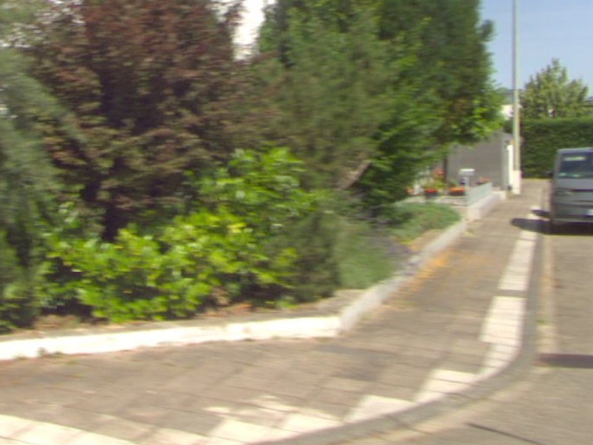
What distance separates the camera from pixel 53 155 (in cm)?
715

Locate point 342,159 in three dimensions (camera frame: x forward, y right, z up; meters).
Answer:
(8.95, 0.44, 0.62)

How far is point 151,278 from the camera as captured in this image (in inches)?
277

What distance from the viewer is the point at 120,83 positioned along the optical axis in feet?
22.6

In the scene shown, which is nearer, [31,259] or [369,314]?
[31,259]

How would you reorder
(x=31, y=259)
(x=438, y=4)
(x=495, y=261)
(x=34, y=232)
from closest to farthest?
(x=34, y=232), (x=31, y=259), (x=438, y=4), (x=495, y=261)

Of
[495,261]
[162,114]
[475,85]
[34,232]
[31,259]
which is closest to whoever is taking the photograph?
[34,232]

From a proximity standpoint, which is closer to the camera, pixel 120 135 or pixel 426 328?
pixel 120 135

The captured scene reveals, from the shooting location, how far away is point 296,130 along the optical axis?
8.33m

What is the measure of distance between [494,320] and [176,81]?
389 centimetres

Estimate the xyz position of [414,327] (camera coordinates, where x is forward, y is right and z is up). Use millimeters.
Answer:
(8177, 1026, -908)

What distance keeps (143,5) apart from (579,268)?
28.7ft

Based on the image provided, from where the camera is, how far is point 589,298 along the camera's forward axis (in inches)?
425

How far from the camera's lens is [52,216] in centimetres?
684

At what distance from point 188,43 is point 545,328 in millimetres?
4359

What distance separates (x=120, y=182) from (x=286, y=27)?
6466mm

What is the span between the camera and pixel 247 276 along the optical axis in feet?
25.6

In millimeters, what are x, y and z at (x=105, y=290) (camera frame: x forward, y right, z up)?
(7163, -1644, -569)

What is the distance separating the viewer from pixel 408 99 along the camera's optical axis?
11.7 metres

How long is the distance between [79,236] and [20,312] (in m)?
0.97

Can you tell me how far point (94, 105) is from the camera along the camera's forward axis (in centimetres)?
706

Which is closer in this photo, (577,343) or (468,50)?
(577,343)

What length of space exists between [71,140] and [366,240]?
13.5ft
